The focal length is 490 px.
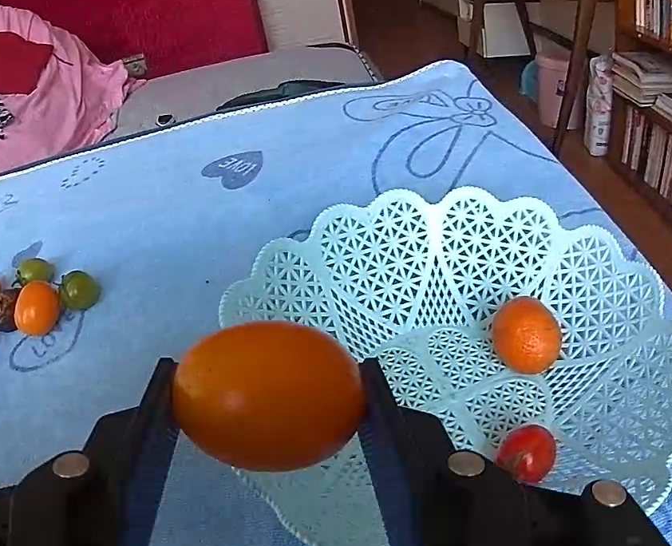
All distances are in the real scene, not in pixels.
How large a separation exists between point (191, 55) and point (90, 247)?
2.922 metres

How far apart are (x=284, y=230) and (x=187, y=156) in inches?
8.20

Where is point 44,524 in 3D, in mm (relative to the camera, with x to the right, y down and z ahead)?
(-43, 40, 59)

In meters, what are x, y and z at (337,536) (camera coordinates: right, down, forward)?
(0.003, 0.088, 0.148)

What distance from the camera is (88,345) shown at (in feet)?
1.008

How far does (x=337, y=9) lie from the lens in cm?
317.6

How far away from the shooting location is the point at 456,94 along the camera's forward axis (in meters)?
0.526

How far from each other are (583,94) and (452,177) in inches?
73.89

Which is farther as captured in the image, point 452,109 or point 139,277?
point 452,109

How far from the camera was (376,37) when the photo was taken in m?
3.820

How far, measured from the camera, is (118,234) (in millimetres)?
407

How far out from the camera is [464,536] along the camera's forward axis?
0.220ft

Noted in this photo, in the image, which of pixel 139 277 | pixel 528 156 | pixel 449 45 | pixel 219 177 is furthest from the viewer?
pixel 449 45

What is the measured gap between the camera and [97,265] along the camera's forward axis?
37.6cm

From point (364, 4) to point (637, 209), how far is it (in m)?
4.431

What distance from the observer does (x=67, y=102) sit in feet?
5.189

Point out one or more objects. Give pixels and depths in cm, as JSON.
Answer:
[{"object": "oval orange fruit", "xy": [270, 395], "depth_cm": 10.1}, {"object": "red tomato", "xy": [527, 450], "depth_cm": 18.5}, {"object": "pale lattice basket", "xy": [429, 238], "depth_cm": 28.7}]

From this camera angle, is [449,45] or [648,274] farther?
[449,45]
